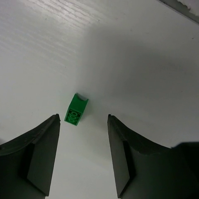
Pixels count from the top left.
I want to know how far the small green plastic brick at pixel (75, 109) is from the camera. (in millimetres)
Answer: 160 mm.
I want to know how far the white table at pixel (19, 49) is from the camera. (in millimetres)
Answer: 158 mm.
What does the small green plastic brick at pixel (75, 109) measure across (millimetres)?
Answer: 16 mm.
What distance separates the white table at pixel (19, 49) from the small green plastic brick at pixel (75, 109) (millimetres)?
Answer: 80 mm.
